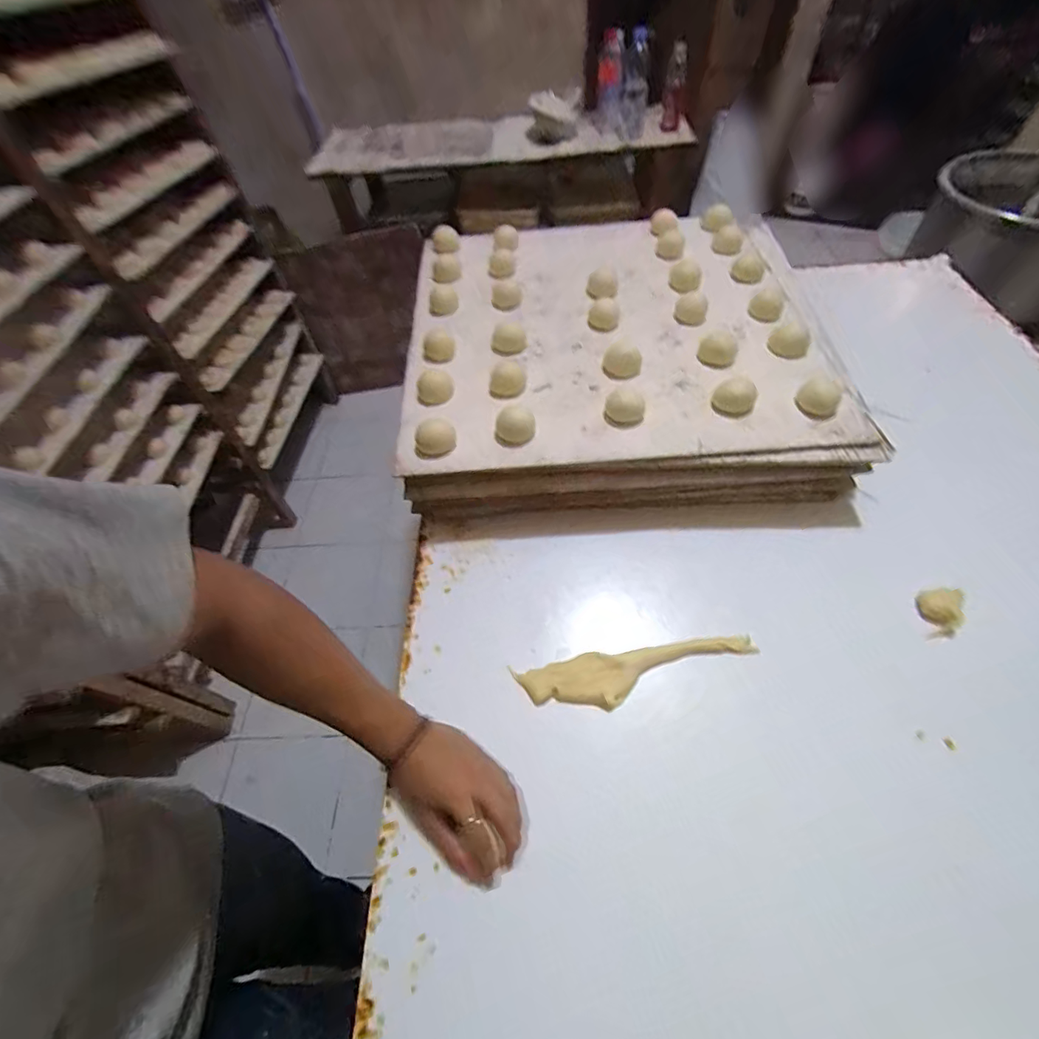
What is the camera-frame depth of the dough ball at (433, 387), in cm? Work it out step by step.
Edge pixels: (434, 368), (434, 406)
Actual span across the line of sight ~ 5.1 cm
Span in pixels = 406 - 368 = 38 px
Focal length ~ 480 px
Distance from the camera = focal length * actual span / span in pixels = 480 * 5.1 / 38 = 64.4 cm
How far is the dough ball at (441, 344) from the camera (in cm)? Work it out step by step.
Edge pixels: (439, 329), (439, 364)
Actual span across the line of sight ~ 5.1 cm
Span in pixels = 364 - 329 = 35 px
Distance from the camera = focal length * actual span / span in pixels = 480 * 5.1 / 35 = 69.9 cm
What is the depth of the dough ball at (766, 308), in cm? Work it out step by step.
Edge pixels: (748, 306), (784, 306)
Actual span across the line of sight ~ 5.3 cm
Span in pixels = 784 - 748 = 36 px
Distance from the camera = focal length * actual span / span in pixels = 480 * 5.3 / 36 = 70.7 cm
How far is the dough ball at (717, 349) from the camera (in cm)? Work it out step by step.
Edge pixels: (697, 350), (737, 350)
Actual span across the line of sight ~ 5.5 cm
Span in pixels = 737 - 697 = 40 px
Distance from the camera = focal length * actual span / span in pixels = 480 * 5.5 / 40 = 66.0 cm
